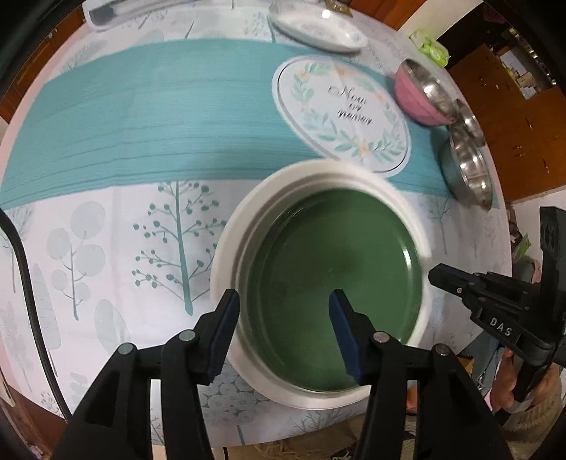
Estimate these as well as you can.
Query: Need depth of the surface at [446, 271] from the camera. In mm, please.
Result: I'd say 159 mm.
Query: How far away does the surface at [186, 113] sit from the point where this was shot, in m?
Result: Somewhere near 0.169 m.
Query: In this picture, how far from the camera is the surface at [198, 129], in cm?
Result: 17.1 cm from the camera.
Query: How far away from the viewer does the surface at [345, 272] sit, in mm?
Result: Estimated at 181 mm.
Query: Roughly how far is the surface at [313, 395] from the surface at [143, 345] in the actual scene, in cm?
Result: I'd say 14.6 cm.
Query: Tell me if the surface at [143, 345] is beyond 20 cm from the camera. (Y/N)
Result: N
